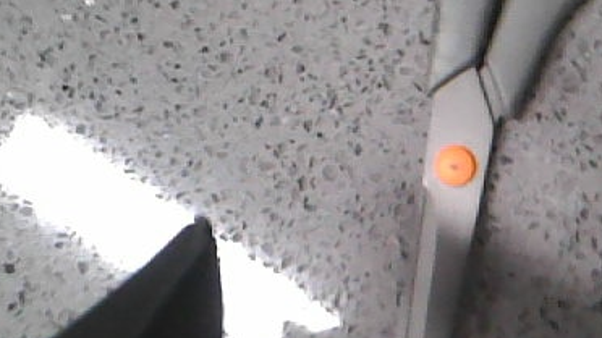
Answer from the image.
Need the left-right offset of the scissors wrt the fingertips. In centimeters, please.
right by 2.1 centimeters
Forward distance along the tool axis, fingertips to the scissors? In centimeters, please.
approximately 8.9 centimeters
